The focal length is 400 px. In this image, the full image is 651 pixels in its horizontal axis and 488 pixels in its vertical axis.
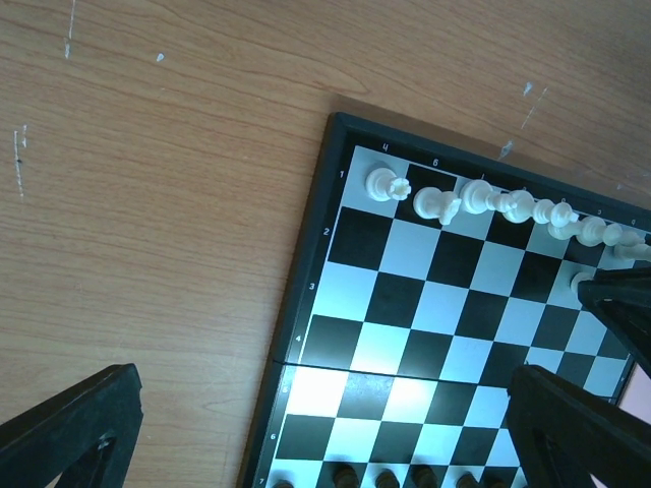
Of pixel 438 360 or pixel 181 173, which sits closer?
pixel 181 173

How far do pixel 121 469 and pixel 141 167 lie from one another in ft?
0.500

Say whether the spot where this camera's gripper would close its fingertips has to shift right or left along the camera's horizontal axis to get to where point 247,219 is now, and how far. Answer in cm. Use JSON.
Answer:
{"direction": "left", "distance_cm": 4.2}

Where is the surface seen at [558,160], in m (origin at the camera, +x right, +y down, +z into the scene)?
(0.157, -0.057, 0.261)

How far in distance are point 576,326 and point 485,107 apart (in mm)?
166

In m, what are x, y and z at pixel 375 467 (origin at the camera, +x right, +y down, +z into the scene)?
(0.036, 0.146, 0.262)

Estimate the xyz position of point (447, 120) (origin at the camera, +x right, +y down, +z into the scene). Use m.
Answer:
(0.074, -0.075, 0.235)

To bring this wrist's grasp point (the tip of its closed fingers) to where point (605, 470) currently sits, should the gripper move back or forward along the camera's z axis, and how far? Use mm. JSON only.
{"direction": "back", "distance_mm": 33}

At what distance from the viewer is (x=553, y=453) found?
80 millimetres

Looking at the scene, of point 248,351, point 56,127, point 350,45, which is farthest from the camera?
point 248,351

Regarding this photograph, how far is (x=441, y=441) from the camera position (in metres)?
0.270

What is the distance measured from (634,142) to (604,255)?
0.082 meters

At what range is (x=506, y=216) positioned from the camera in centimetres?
23.9

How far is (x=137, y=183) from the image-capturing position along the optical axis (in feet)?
0.663

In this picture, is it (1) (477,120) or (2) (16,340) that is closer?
(2) (16,340)

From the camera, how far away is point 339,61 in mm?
213

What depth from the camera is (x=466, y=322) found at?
0.252 meters

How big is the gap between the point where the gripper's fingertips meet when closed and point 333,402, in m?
0.159

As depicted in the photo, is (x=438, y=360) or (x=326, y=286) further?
(x=438, y=360)

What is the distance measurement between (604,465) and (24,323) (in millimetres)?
243

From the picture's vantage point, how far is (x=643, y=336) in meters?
0.225

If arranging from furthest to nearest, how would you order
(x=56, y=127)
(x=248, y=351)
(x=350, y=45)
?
(x=248, y=351) > (x=350, y=45) > (x=56, y=127)

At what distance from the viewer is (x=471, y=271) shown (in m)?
0.244

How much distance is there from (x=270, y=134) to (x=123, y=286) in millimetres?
113

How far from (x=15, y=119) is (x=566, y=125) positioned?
0.311m

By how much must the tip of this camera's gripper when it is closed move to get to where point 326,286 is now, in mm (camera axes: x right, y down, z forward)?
(2, -12, 128)

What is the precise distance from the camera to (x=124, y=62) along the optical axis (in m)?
0.188
